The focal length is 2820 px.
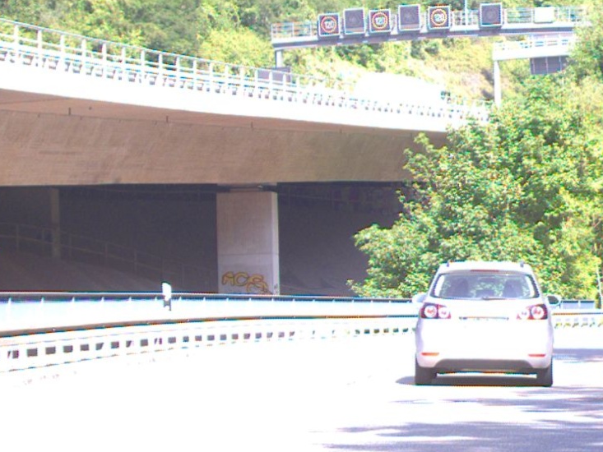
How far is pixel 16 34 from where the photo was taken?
231 ft

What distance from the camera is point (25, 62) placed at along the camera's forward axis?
70.8 meters

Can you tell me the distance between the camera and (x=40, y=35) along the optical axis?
7306cm

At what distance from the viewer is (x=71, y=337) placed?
38.8 m
